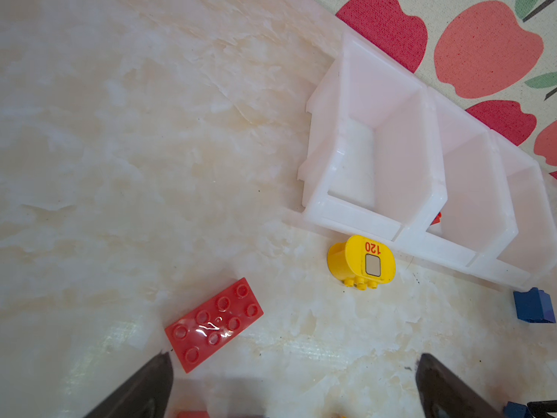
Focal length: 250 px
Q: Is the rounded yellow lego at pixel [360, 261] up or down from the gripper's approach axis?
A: Go down.
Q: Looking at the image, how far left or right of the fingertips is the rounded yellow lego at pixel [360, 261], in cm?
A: 6.6 cm right, approximately.
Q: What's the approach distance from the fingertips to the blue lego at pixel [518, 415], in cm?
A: Close to 10.4 cm.
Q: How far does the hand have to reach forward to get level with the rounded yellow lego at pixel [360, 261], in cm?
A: 13.7 cm or so.
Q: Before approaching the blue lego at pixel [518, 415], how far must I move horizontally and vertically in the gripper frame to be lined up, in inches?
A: Move the gripper 10.4 in right and 9.2 in down.
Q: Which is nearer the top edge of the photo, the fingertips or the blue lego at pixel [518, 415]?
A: The fingertips are nearer the top of the photo than the blue lego at pixel [518, 415].
